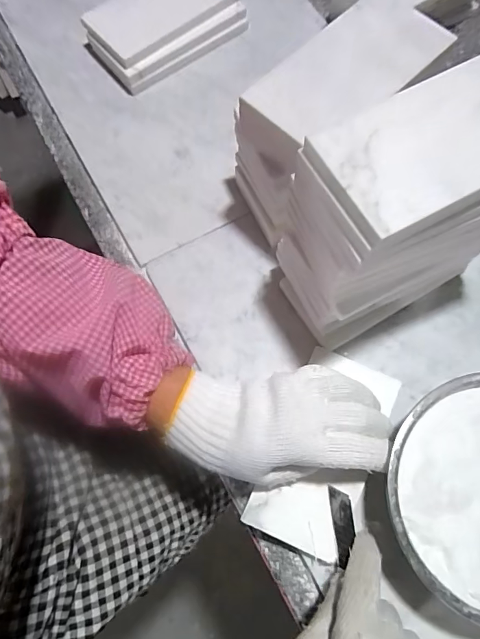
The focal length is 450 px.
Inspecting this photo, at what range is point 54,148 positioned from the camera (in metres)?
0.480

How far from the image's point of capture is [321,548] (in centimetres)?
30.9

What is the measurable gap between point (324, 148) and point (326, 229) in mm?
44

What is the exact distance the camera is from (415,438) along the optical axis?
300 mm

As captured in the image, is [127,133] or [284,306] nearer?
[284,306]

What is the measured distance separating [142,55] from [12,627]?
1.657ft

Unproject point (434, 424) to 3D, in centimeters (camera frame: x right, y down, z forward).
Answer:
(13.7, 7.6, 30.5)

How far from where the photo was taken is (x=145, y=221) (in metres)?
0.430

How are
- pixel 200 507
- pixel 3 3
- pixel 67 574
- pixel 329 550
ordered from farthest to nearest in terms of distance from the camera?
pixel 3 3
pixel 200 507
pixel 67 574
pixel 329 550

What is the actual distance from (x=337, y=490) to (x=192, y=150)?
34.5 cm

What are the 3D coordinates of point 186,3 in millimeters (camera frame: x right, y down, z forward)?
(-54, -320, 497)

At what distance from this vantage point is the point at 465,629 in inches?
11.58

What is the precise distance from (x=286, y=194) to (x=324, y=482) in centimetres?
22.2

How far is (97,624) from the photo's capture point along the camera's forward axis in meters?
0.348

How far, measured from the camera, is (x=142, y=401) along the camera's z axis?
0.975 feet

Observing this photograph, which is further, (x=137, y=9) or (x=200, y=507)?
(x=137, y=9)

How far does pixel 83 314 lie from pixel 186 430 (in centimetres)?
10.3

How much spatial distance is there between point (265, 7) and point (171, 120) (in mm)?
193

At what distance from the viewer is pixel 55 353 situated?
27.5 cm

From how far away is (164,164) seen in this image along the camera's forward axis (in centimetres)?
45.9

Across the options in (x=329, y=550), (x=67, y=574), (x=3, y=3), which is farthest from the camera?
(x=3, y=3)

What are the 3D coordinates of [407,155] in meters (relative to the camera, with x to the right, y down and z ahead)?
(0.091, -0.085, 0.248)

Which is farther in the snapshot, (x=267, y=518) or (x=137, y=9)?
(x=137, y=9)
